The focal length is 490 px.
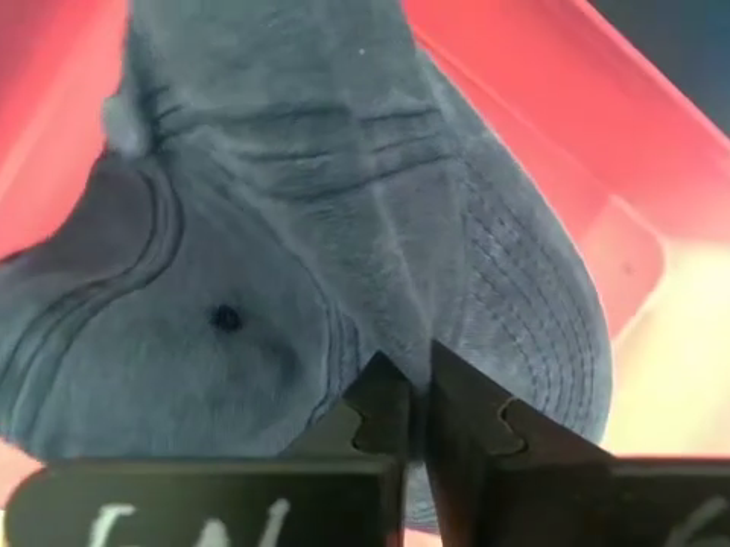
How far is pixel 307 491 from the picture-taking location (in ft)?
0.115

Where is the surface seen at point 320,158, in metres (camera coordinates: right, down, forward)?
(-0.011, -0.028, 0.122)

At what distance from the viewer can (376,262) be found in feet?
0.376

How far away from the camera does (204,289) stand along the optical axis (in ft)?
0.474

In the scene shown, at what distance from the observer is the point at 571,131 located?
19.7cm

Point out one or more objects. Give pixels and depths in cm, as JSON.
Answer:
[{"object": "stitched brim", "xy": [546, 304], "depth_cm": 13.1}]

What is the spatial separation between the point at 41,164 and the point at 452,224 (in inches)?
5.25

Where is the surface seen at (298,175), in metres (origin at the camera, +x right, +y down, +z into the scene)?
(-0.016, -0.024, 0.123)

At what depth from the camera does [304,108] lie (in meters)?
0.120

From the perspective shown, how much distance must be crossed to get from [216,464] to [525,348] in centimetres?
11.0

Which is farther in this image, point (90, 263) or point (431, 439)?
point (90, 263)

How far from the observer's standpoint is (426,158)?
0.123 metres

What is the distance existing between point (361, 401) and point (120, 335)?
0.093 meters

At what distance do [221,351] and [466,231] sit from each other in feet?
0.253

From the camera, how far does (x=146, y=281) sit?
143mm

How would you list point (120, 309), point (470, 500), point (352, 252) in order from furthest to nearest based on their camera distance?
point (120, 309)
point (352, 252)
point (470, 500)

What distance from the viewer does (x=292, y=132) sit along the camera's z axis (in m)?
0.122
